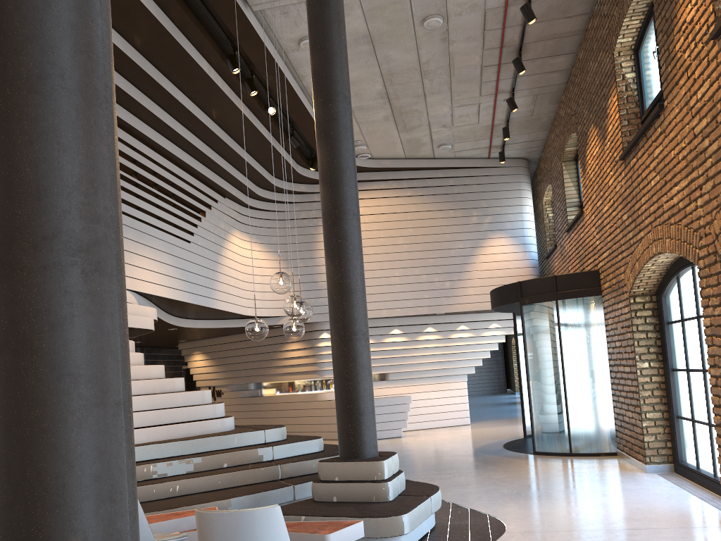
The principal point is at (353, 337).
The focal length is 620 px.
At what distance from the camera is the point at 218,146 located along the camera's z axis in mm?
10732

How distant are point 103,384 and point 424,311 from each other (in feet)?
41.3

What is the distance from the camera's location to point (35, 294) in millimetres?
1497

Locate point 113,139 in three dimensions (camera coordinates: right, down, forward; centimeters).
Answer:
(-66, -54, 170)

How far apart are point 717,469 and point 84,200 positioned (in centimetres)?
681

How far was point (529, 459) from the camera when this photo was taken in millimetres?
9417

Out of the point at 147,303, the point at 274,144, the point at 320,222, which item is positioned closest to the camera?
the point at 147,303

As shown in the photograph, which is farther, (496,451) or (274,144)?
(274,144)

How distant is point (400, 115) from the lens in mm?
11397

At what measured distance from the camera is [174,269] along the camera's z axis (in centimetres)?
992

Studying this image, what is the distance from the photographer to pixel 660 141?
20.3 feet

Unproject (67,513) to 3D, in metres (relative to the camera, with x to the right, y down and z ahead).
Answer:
(-0.68, 0.42, 1.48)

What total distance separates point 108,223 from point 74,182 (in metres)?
0.13

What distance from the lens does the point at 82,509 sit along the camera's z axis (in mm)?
1501

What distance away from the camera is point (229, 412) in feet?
53.9

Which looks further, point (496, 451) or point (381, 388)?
point (381, 388)

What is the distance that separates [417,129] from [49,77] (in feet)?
37.1

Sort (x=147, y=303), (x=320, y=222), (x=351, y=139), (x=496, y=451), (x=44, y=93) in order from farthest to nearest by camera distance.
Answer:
(x=320, y=222) > (x=496, y=451) > (x=147, y=303) > (x=351, y=139) > (x=44, y=93)

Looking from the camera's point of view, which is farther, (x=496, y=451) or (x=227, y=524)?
(x=496, y=451)

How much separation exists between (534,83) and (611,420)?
5.71 metres

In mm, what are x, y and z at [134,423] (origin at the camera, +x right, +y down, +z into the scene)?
(-2443, 961, 6942)

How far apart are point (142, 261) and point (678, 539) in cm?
741

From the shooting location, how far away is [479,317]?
48.9 feet
